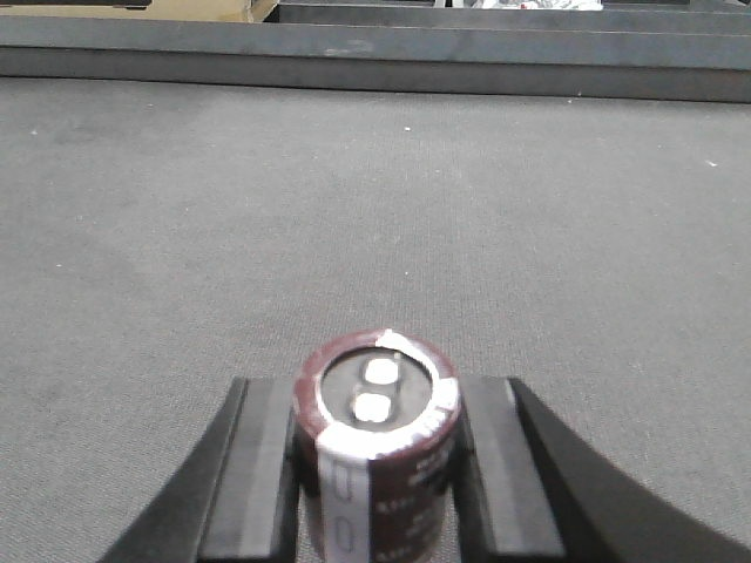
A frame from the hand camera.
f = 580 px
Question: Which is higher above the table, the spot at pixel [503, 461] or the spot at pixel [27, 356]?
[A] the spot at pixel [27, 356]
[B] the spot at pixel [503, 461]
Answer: B

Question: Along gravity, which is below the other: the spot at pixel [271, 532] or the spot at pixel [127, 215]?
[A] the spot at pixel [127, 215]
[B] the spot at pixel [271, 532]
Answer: A

